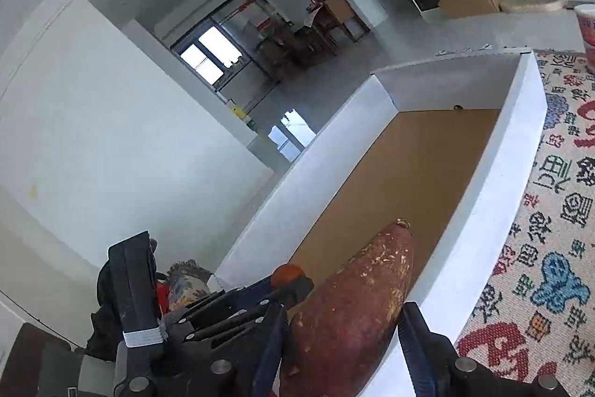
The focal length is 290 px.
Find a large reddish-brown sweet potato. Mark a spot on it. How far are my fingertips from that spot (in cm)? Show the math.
Where the fingertips would meet: at (342, 315), depth: about 12.9 cm
Large reddish-brown sweet potato: at (340, 331), depth: about 10.1 cm
Ahead = object depth - fingertip depth = 10.1 - 12.9 = -2.8 cm
Right of the fingertips: about -0.1 cm
Down from the fingertips: about -0.2 cm
Straight-line distance = sqrt(ahead^2 + right^2 + down^2) = sqrt((-2.8)^2 + (-0.1)^2 + (-0.2)^2) = 2.8 cm
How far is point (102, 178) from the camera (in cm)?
135.9
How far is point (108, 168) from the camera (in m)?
1.365
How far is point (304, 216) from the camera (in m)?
0.444
